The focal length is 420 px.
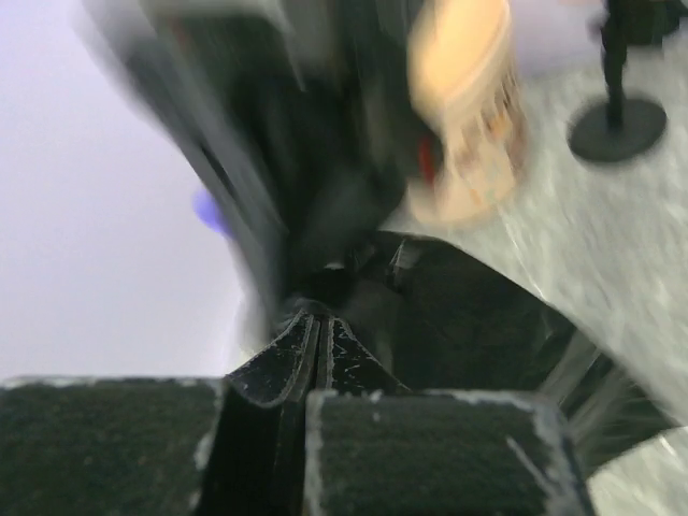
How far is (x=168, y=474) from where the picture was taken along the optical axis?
3.0 cm

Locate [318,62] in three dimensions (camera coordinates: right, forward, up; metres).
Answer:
(-0.006, 0.101, 0.048)

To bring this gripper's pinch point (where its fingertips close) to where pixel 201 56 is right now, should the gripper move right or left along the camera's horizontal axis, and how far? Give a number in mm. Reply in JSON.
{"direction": "left", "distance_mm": 23}

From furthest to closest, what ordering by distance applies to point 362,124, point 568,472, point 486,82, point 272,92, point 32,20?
1. point 32,20
2. point 486,82
3. point 362,124
4. point 272,92
5. point 568,472

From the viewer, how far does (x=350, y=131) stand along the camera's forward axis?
12.1 cm

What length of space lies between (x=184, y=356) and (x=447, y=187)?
477 mm

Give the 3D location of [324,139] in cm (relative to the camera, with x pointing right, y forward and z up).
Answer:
(-0.5, 11.7, 3.4)

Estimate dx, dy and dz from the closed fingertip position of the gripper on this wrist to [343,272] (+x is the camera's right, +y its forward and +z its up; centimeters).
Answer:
(0.6, 0.9, 1.3)

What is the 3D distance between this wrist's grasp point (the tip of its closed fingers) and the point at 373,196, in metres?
0.043

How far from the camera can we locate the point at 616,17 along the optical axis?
0.394 meters

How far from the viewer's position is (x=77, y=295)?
527 mm

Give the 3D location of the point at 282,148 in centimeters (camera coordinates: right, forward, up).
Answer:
(-1.6, 11.0, 2.9)

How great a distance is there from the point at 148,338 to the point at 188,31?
1.987 ft

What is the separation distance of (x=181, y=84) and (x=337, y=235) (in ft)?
0.226

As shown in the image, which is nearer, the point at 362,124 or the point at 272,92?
the point at 272,92

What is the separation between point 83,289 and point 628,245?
667mm

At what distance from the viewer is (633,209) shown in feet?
1.624

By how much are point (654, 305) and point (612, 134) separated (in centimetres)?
22.7

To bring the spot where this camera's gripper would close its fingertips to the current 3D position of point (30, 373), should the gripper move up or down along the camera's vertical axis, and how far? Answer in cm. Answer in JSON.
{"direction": "down", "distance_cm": 11.4}

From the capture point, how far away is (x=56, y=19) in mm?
500

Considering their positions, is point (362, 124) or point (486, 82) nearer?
point (362, 124)

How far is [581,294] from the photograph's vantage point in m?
0.487

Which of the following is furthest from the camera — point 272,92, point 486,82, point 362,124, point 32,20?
point 32,20

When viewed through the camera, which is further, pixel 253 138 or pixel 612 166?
pixel 612 166

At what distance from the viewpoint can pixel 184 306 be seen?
667mm

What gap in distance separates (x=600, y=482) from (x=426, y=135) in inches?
17.22

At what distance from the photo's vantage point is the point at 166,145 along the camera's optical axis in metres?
0.628
